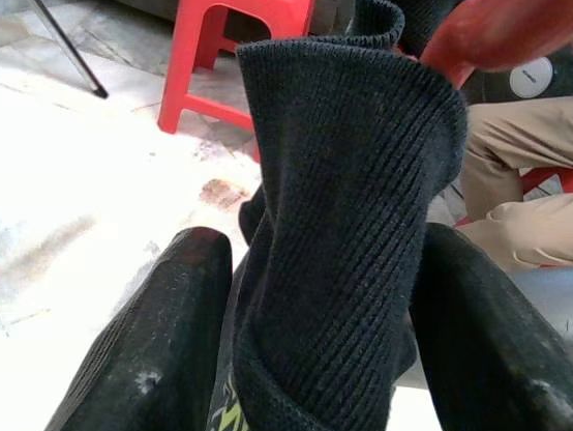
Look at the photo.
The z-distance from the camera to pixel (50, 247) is 0.882m.
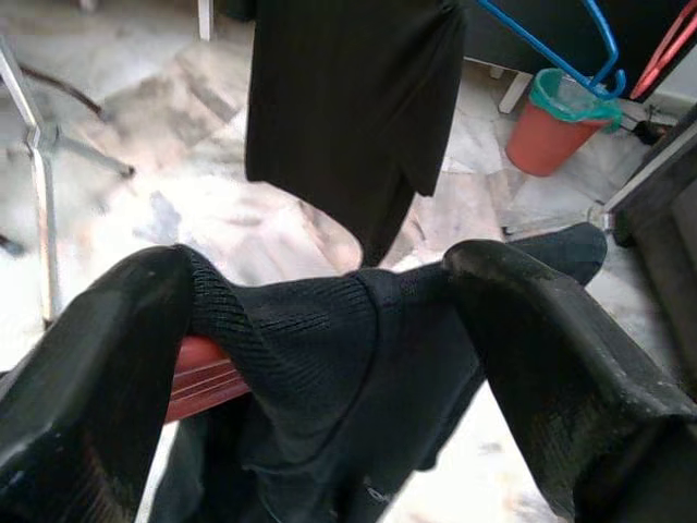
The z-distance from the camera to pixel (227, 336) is 0.086m.
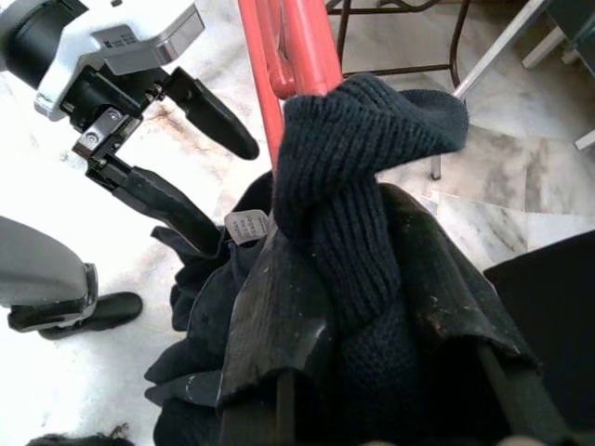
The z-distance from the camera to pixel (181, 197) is 0.226m.
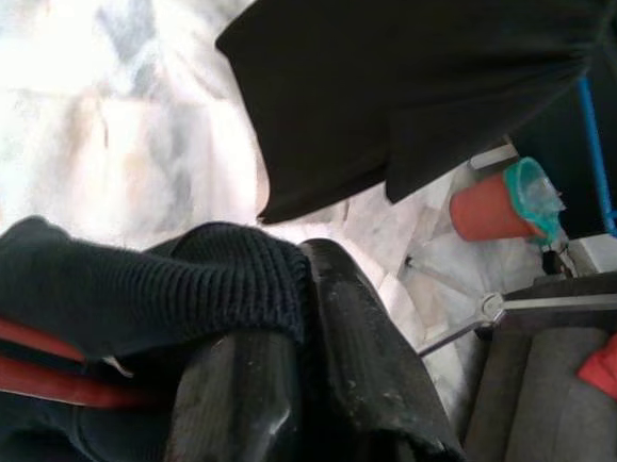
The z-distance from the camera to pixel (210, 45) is 1.026m.
